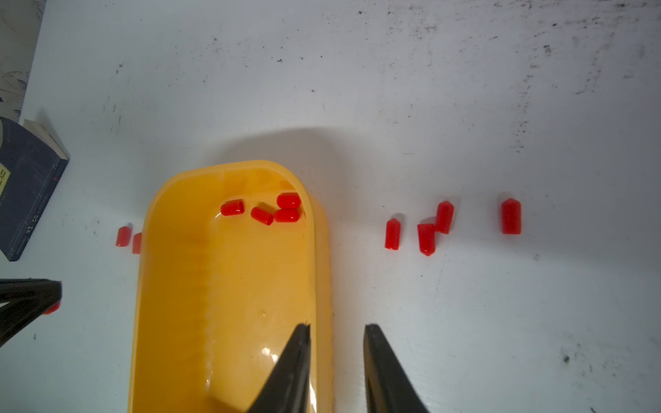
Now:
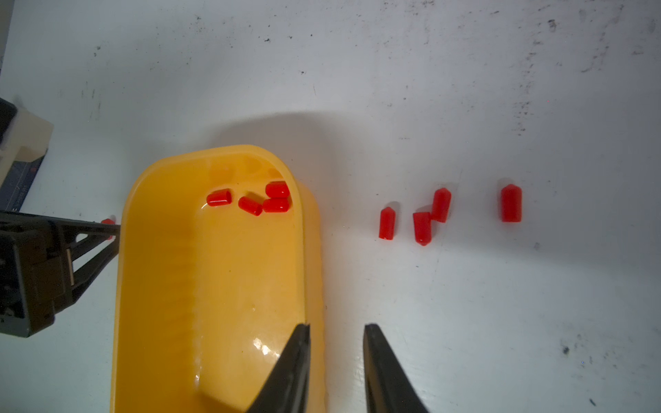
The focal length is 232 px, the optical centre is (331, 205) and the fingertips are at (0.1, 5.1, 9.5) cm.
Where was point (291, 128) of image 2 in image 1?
[301, 143]
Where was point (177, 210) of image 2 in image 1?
[192, 219]
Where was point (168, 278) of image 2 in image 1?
[183, 284]
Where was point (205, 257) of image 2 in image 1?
[218, 265]
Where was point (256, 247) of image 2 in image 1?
[267, 255]
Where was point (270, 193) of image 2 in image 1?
[281, 204]
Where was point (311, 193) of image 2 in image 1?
[320, 205]
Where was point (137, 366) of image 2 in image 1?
[153, 369]
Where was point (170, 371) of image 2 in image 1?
[183, 375]
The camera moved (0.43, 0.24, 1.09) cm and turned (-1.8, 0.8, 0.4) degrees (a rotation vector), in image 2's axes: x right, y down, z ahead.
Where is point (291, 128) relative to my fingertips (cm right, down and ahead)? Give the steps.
Match in image 1: (301, 143)
Lens distortion: small
Without the rotation = (301, 143) rotated by (1.8, -0.8, -0.4) degrees = (297, 135)
Parallax in y = 135 - 128 = 7 px, too small to triangulate
Estimated depth: about 22.5 cm
Right of the camera: about -3.9 cm
Down from the camera: about -6.9 cm
From the fingertips = (right, down, depth) - fingertips = (-3.9, -6.9, 22.5) - (0.1, 5.1, 9.5) = (-4.0, -12.0, 13.0) cm
Between the fingers? no
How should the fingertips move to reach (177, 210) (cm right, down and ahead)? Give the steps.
Match in image 1: (192, 219)
Lens distortion: small
Without the rotation = (192, 219) rotated by (1.8, -0.8, -0.4) degrees = (188, 213)
Parallax in x = 188 - 177 = 11 px
Pixels from centre = 188 - 331 = -143 px
Depth = (focal length * move right - pixels from centre * move ahead) / parallax = (232 * 0.43 - (-143) * 1.09) / 11 = (99.76 - (-155.87)) / 11 = 255.63 / 11 = 23.2 cm
Right of the camera = (x - centre x) * depth / focal length = (177 - 331) * 23.2 / 232 = -15.4 cm
Down from the camera = (y - centre y) * depth / focal length = (210 - 205) * 23.2 / 232 = 0.5 cm
From the fingertips = (right, down, depth) - fingertips = (-15.4, 0.5, 23.2) - (0.1, 5.1, 9.5) = (-15.5, -4.6, 13.7) cm
Between the fingers? no
